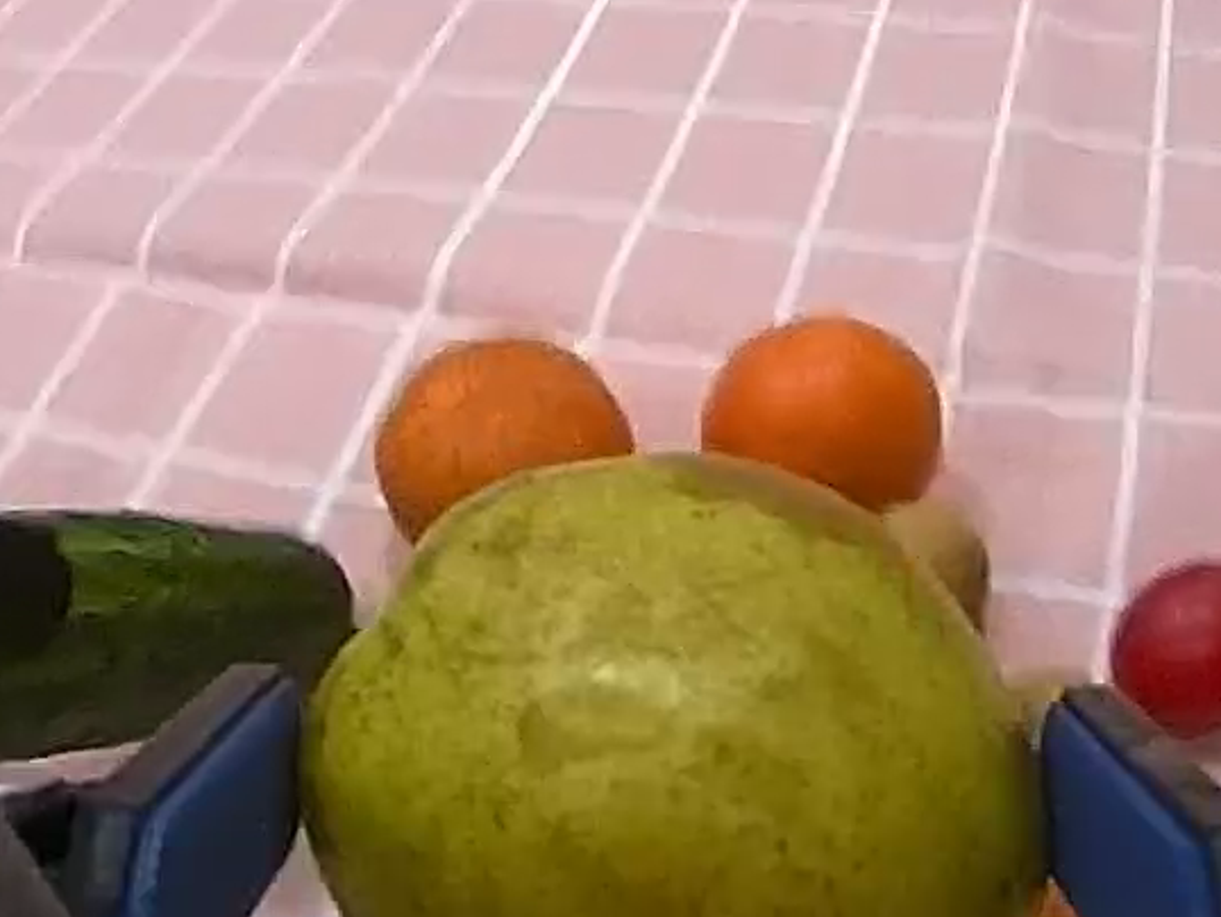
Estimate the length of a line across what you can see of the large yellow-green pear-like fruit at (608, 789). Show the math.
True span ≈ 5.5 cm
Edges: (303, 795), (1042, 782)
Span in pixels = sqrt((1042 - 303)^2 + (795 - 782)^2) = 739 px
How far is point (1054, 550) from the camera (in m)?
0.310
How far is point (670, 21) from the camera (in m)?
0.452
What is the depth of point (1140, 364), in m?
0.343
